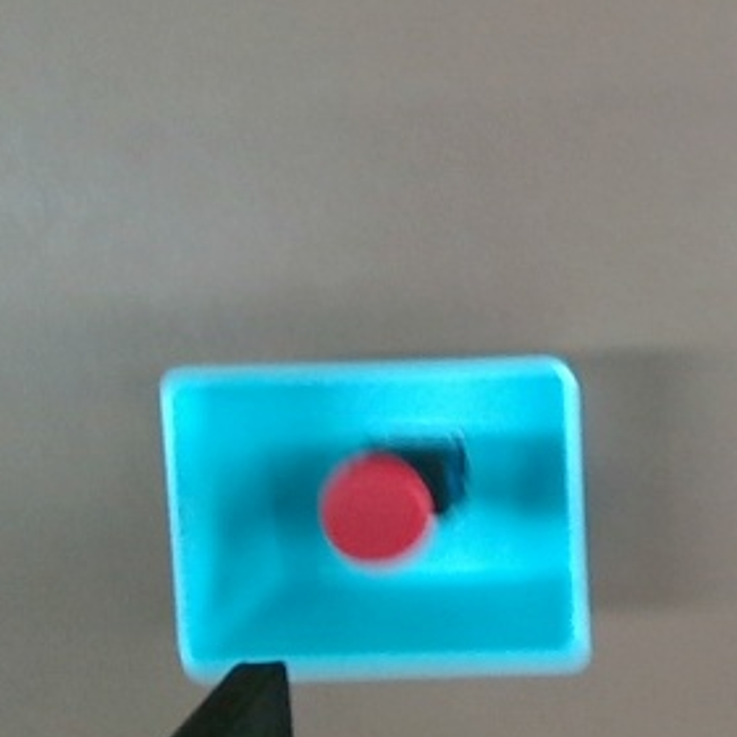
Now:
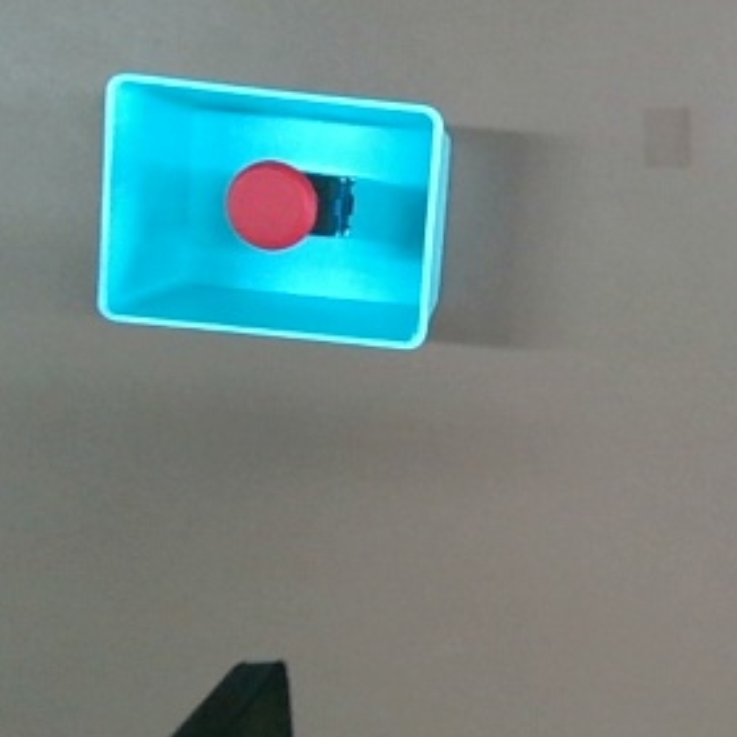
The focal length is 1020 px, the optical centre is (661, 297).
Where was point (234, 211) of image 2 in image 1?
[332, 524]
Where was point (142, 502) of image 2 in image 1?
out of view
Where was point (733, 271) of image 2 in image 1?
out of view
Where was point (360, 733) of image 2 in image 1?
out of view
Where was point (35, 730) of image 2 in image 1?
out of view
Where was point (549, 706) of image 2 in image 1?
out of view
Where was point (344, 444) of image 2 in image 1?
out of view
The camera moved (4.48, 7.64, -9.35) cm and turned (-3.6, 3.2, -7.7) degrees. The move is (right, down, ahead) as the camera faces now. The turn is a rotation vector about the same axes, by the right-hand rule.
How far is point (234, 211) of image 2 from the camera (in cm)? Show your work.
Match in image 1: (332, 524)
Lens distortion: small
Corrected for the turn = (332, 524) rotated by (3.6, -3.2, 7.7) degrees = (248, 412)
Shift in y = 412 - 211 = 201 px
Pixels from centre = 412 - 297 = 115 px
Depth = (focal length * move down - pixels from centre * move ahead) / shift = (1020 * 7.64 - 115 * (-9.35)) / 201 = (7792.8 - (-1075.25)) / 201 = 8868.05 / 201 = 44.1 cm
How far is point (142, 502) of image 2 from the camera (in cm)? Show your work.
Match in image 1: out of view, so can't triangulate
Depth: about 53.1 cm
